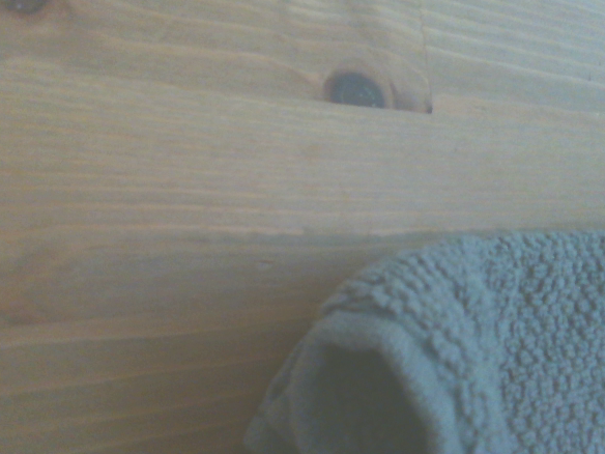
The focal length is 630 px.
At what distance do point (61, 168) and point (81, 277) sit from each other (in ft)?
0.07

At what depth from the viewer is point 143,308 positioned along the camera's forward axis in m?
0.12

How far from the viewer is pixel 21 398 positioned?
10.8 cm

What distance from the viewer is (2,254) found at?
10.9 centimetres

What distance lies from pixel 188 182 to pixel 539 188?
12.2cm

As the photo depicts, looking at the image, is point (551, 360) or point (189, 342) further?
point (551, 360)

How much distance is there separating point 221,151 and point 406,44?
70 millimetres

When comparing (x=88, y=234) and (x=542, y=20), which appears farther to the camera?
(x=542, y=20)

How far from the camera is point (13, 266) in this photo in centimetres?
11.0

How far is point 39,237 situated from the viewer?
11.3cm

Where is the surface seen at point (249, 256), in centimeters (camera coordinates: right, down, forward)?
(-1.2, 0.7, 13.8)

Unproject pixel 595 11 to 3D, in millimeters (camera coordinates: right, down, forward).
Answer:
(109, -80, 238)

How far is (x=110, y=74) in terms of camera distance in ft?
0.41

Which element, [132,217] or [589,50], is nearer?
[132,217]

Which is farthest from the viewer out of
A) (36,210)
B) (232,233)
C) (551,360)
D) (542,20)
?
(542,20)

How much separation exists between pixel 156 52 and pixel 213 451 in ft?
0.27

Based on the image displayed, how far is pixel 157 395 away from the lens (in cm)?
12.2

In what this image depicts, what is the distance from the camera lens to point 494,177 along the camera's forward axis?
0.19 meters

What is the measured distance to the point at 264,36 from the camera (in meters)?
0.15

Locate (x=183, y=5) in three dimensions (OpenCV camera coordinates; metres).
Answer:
(-0.026, -0.048, 0.136)

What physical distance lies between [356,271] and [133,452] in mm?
66

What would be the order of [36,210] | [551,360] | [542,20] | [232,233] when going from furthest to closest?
[542,20], [551,360], [232,233], [36,210]

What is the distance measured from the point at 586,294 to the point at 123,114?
0.448ft
